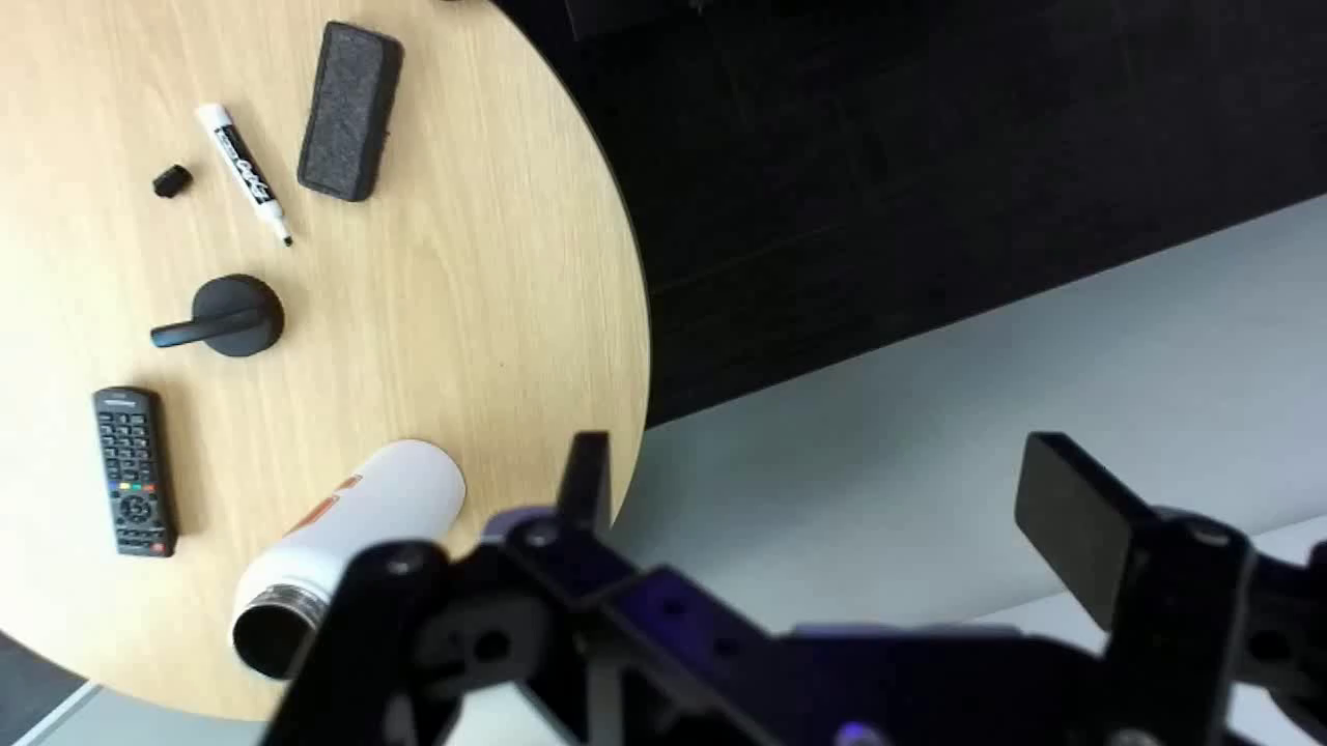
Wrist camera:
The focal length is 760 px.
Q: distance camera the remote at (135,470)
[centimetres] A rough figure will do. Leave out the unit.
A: 66
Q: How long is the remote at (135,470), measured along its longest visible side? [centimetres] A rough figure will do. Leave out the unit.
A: 16
